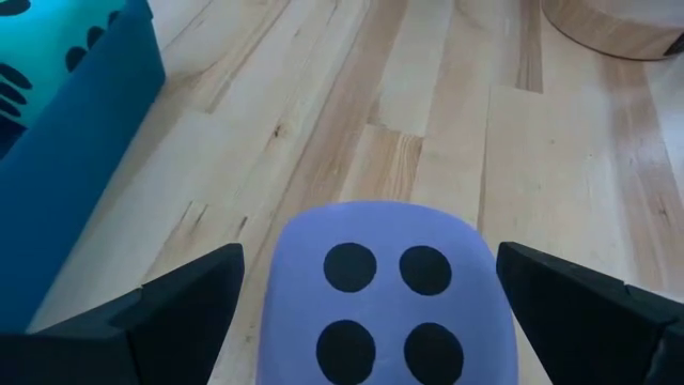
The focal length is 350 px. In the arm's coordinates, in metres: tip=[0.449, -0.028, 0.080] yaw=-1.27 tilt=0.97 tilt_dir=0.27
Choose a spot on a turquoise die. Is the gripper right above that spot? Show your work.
Turquoise die: pixel (53, 28)
Where the gripper would land: (358, 328)
Offset right in the image ~ -0.162 m
Offset up in the image ~ 0.127 m
Image right, in the arm's axes = (cos(yaw), sin(yaw)) = (cos(-1.27), sin(-1.27)) = (0.296, -0.955)
Image up, in the arm's axes = (-sin(yaw), cos(yaw)) = (0.955, 0.296)
Move = offset right * image right + offset up * image up = -0.162 * (0.296, -0.955) + 0.127 * (0.955, 0.296) = (0.073, 0.192) m
New position = tip + move = (0.449, -0.028) + (0.073, 0.192) = (0.522, 0.164) m
Length of the move = sqrt(0.073**2 + 0.192**2) = 0.205 m
Lined up (within 0.02 m)? 0.205 >= 0.02, so no
